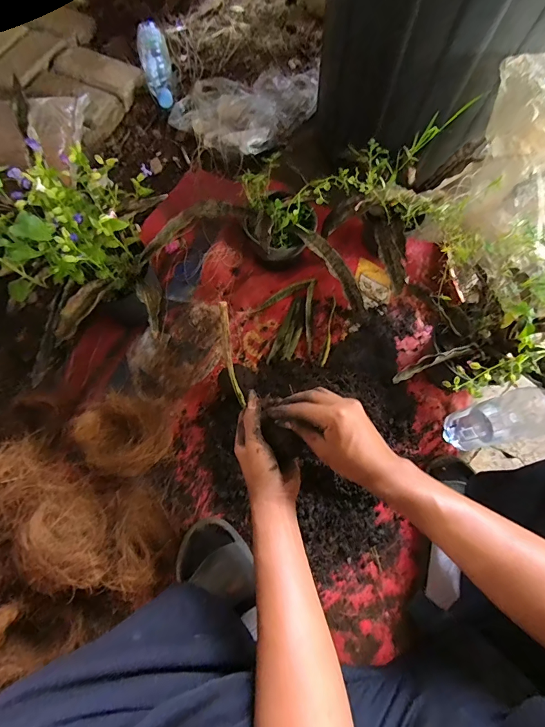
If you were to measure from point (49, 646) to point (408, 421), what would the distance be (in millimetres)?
630

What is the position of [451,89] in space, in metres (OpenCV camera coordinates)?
(0.288, -0.441, 0.594)

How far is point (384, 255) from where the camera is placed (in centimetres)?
66.7

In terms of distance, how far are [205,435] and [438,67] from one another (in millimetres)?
695

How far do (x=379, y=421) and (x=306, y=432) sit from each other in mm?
294

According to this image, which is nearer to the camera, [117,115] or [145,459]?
[145,459]

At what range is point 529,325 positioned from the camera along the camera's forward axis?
527 millimetres

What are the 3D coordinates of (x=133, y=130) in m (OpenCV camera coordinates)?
(-0.330, -0.551, 0.872)

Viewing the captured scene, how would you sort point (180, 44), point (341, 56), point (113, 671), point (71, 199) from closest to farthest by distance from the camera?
point (113, 671)
point (71, 199)
point (341, 56)
point (180, 44)

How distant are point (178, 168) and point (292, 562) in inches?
33.37

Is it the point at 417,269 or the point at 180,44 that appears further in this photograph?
the point at 180,44

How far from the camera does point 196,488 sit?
60.9cm

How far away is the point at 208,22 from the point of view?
3.249ft

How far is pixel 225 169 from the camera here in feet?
2.79

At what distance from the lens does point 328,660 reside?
315 millimetres

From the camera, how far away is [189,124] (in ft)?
2.69

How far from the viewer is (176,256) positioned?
760mm

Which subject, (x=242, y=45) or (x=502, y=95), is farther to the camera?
(x=242, y=45)

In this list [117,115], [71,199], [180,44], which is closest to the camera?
[71,199]

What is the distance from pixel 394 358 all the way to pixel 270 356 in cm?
22.9

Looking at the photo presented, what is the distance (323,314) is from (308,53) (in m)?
0.76

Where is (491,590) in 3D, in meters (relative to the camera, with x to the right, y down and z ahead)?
(0.184, 0.191, 0.310)

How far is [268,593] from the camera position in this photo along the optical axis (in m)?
0.34
